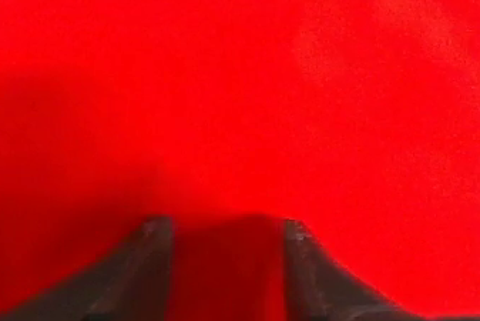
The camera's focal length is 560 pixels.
Q: How much reach is still needed along the approach axis to get level with the red cloth @ (60, 44)?
A: approximately 2.6 cm
Q: How much do the fingers need to go left or right to get in line with the red cloth @ (60, 44)?
A: 3.9 cm to the left
